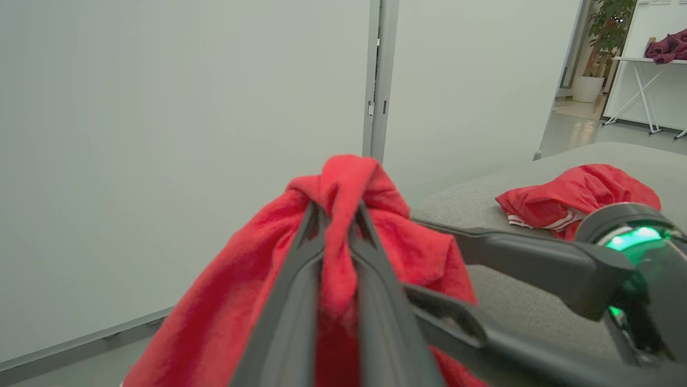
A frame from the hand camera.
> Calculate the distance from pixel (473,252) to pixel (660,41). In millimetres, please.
4269 mm.
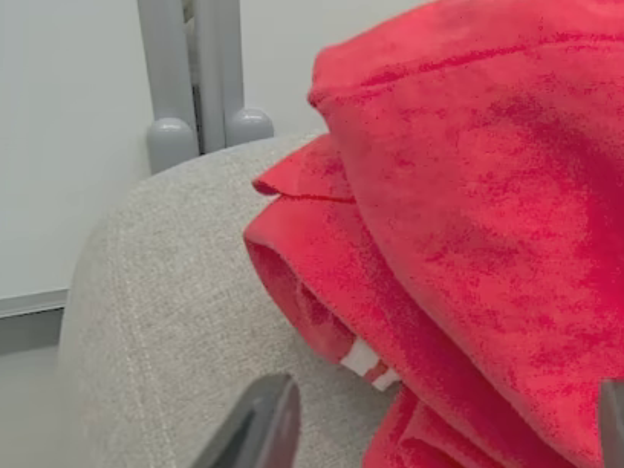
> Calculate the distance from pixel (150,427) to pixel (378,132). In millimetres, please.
164 mm.
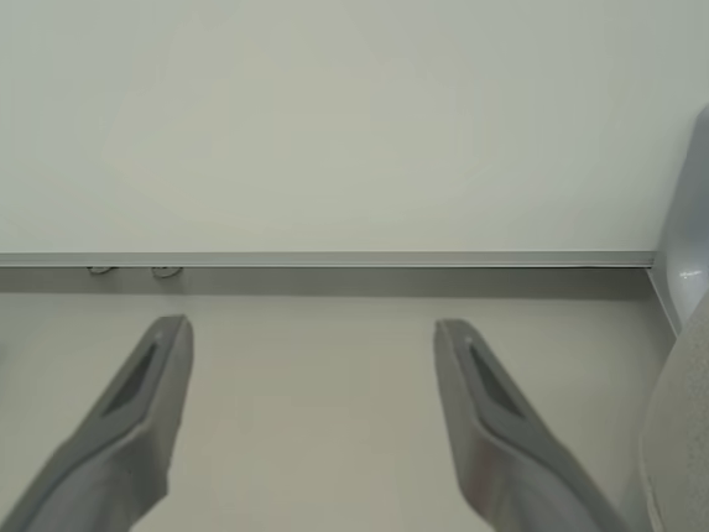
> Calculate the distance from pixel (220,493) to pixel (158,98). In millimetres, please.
362 mm.
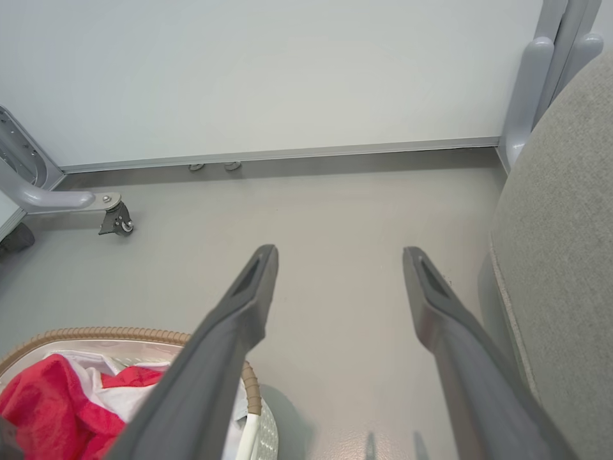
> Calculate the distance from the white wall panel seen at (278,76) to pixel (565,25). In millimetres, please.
418 mm.
